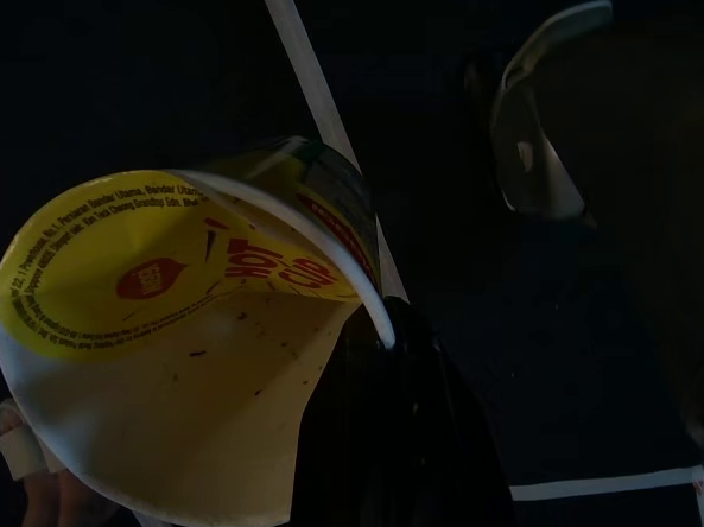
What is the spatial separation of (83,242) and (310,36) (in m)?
0.507

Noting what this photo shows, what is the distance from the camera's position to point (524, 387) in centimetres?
65.2

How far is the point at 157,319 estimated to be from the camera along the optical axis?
0.134 metres

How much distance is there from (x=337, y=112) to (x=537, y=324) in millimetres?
363

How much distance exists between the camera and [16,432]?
806 millimetres

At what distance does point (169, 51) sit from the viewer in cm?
57.1

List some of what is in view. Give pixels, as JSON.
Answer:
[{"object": "yellow lid", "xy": [94, 272]}]

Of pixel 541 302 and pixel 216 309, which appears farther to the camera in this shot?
pixel 541 302

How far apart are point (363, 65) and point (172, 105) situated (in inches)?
9.45

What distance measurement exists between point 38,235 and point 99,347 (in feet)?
0.116

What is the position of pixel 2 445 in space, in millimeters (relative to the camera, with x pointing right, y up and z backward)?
(-588, -307, -815)

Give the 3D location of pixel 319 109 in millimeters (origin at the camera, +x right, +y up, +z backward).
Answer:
(-37, 179, -562)

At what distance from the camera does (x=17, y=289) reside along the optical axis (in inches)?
3.63

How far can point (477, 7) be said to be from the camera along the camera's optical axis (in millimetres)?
498

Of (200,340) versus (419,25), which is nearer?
(200,340)

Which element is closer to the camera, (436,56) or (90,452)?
(90,452)

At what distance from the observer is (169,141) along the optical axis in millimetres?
607

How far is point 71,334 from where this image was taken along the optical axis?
10.6cm
